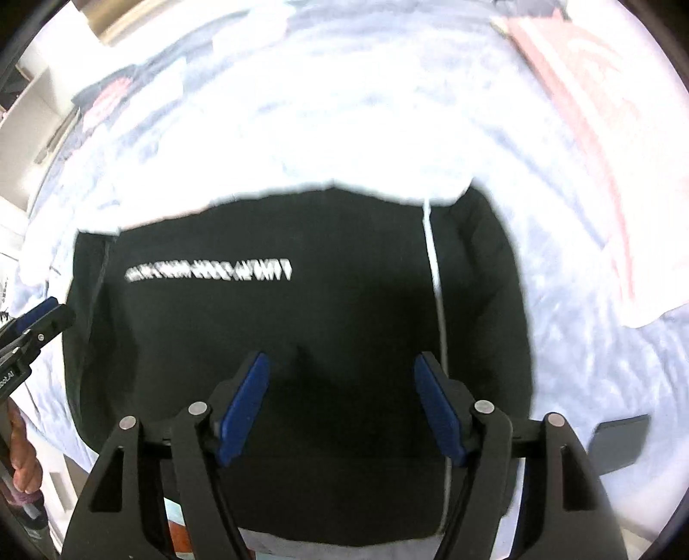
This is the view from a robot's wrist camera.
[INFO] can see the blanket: Yes.
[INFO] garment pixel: (x=301, y=310)
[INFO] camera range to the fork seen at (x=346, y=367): Not found.
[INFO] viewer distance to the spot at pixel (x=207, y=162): 348mm.
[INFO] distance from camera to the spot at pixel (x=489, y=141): 323mm.
